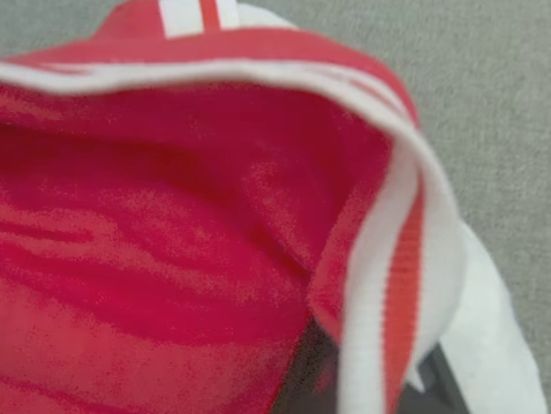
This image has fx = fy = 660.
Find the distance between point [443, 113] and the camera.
8.2 in
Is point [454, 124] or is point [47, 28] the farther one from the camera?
point [47, 28]
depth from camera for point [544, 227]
7.1 in
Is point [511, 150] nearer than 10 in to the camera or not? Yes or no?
yes
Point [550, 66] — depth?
8.7 in
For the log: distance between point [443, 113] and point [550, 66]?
1.8 in
